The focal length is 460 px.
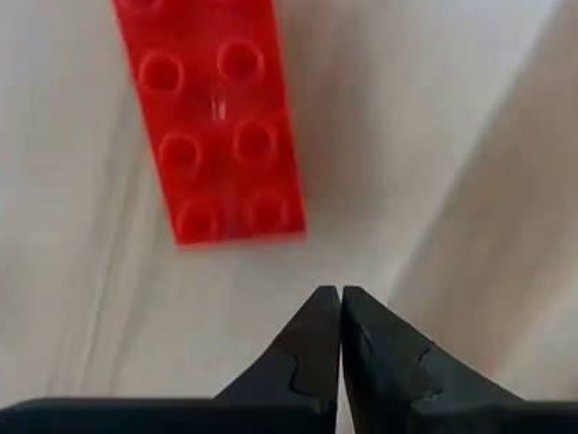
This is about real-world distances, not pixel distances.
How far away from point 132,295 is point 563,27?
5.19 inches

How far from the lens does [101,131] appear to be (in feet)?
0.39

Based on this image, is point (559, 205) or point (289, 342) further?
point (559, 205)

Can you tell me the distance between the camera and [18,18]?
0.359 feet

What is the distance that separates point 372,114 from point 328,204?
26 millimetres

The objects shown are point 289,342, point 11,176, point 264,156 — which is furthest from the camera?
point 11,176

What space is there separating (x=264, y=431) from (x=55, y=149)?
0.360ft

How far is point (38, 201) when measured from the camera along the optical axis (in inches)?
4.94

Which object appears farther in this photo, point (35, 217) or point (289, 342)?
point (35, 217)

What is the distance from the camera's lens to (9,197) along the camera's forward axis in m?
0.12

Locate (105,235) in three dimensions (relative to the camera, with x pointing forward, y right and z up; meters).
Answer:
(0.128, -0.051, -0.005)

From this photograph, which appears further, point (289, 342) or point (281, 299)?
point (281, 299)

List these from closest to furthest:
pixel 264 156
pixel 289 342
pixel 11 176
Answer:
1. pixel 289 342
2. pixel 264 156
3. pixel 11 176

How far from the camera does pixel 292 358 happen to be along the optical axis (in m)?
0.07

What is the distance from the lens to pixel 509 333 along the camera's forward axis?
132 millimetres

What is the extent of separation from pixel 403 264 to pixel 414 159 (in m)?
0.03

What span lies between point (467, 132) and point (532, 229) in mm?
33

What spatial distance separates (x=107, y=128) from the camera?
117 millimetres

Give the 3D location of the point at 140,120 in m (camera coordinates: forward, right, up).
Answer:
(0.116, -0.037, 0.024)

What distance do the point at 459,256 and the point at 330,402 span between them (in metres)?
0.08

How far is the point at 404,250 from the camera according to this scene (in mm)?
125

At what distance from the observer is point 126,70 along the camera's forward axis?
11.2 cm

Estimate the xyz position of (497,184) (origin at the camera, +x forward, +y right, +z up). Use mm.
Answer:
(117, 54, 8)
